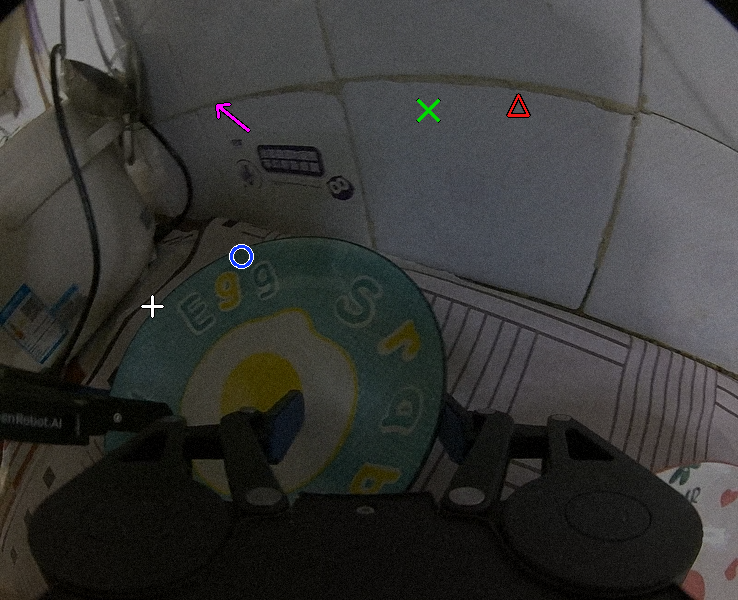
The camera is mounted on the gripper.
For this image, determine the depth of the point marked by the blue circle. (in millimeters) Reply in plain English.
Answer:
Roughly 185 millimetres from the viewpoint.
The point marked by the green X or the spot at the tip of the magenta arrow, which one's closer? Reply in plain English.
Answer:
The point marked by the green X sits closer.
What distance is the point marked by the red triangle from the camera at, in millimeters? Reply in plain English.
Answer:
I'd say 109 millimetres.
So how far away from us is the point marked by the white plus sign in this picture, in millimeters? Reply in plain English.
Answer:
That's 242 millimetres.
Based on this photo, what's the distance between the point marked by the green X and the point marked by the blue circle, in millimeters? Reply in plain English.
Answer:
About 127 millimetres, straight-line.
